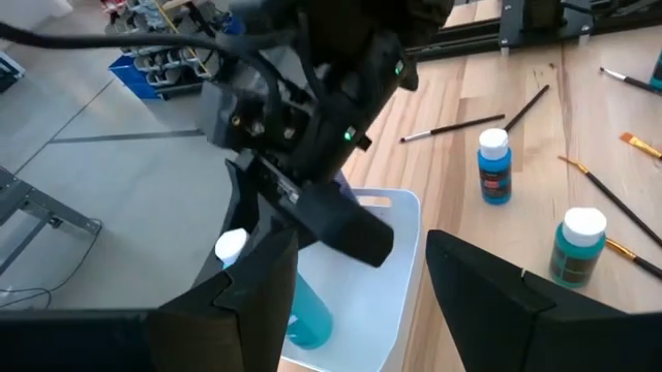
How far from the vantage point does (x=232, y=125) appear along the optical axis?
18.6cm

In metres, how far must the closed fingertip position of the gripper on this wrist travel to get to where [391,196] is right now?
0.290

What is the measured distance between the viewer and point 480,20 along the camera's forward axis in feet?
1.993

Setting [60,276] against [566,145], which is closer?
[566,145]

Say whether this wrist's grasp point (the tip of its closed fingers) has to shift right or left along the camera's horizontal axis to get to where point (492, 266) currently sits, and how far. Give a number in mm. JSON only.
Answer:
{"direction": "right", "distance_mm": 26}

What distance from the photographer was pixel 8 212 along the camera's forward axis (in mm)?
1952

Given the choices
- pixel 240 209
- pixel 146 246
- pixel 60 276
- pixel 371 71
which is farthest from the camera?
pixel 60 276

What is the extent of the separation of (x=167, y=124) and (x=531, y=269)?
10.390ft

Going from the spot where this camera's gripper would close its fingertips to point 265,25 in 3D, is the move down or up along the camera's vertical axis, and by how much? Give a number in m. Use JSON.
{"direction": "up", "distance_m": 0.112}

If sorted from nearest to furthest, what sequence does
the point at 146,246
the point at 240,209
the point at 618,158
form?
1. the point at 240,209
2. the point at 618,158
3. the point at 146,246

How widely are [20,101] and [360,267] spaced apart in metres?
6.851

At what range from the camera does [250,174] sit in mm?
260

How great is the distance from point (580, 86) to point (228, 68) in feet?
9.673

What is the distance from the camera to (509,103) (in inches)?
19.30

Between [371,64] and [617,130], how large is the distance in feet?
1.196

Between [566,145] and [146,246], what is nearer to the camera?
[566,145]

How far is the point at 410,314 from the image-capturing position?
0.348m

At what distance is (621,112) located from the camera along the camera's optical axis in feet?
1.353

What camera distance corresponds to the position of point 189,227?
1.978m

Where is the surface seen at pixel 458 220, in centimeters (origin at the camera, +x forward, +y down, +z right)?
(40.9, 3.9, 15.3)

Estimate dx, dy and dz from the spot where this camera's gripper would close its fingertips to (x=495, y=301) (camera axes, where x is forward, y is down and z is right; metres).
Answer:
(-0.041, 0.004, 0.024)

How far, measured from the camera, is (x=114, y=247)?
214.4 cm

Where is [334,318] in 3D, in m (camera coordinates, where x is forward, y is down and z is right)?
(0.391, 0.152, 0.001)

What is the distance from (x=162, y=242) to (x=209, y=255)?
426mm

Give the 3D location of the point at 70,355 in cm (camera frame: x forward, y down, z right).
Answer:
(3.6, 1.8, -2.8)

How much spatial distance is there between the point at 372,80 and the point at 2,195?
2.595m

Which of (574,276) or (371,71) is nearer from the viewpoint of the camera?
(371,71)
